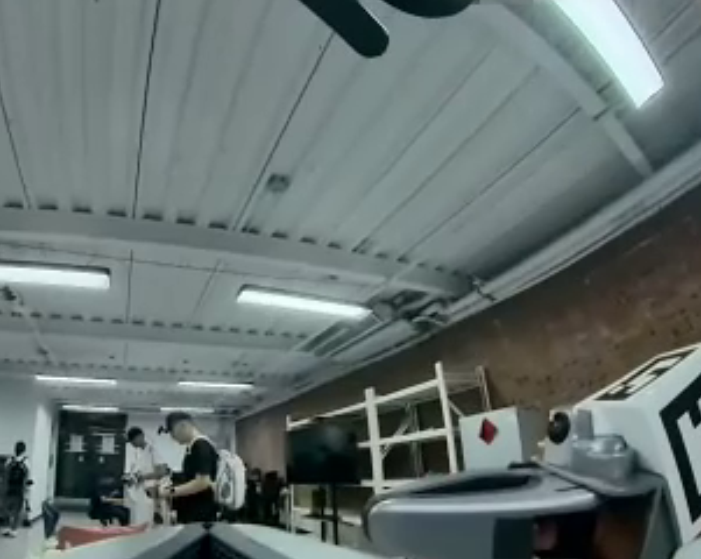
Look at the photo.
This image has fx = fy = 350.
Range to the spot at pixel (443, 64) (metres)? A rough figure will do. The depth is 1.86 metres.
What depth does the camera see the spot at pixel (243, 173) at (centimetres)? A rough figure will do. Approximately 219 centimetres.
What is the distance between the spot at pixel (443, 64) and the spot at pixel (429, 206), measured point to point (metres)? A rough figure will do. 1.18 metres
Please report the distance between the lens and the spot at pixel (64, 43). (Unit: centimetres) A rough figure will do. Around 114 centimetres.
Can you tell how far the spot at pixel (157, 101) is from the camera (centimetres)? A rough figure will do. Looks like 159 centimetres.
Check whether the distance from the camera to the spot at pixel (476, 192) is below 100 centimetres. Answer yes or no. no
